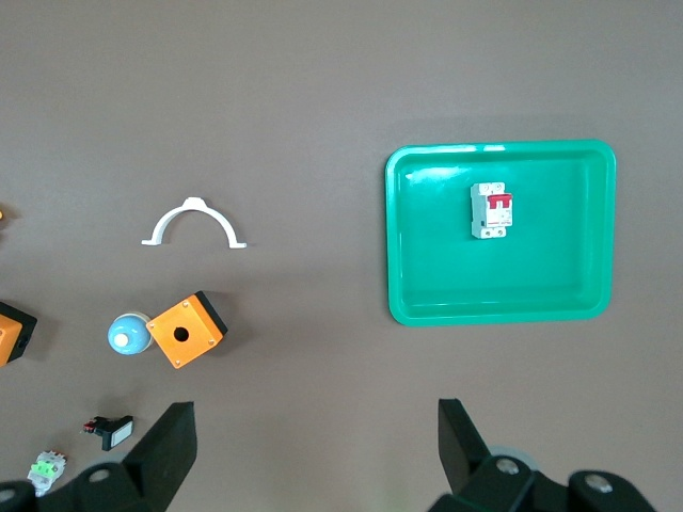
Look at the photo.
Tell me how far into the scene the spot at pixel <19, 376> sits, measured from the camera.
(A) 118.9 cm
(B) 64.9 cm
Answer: B
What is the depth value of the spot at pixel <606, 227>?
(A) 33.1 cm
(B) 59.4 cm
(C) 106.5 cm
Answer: B
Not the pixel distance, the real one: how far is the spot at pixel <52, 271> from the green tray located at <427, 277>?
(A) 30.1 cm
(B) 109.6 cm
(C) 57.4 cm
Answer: C
